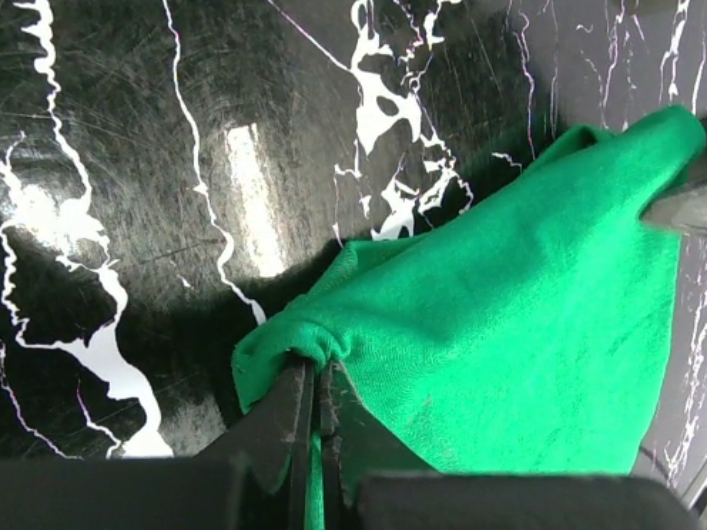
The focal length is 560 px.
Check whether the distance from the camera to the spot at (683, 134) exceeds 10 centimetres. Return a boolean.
True

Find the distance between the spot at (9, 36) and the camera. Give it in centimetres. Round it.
10 centimetres.

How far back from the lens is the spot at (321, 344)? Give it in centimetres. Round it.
14 centimetres.

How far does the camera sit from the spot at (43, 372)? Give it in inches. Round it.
4 inches.

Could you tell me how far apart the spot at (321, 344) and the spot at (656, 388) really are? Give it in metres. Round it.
0.23 metres.

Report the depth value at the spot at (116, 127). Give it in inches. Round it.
4 inches.

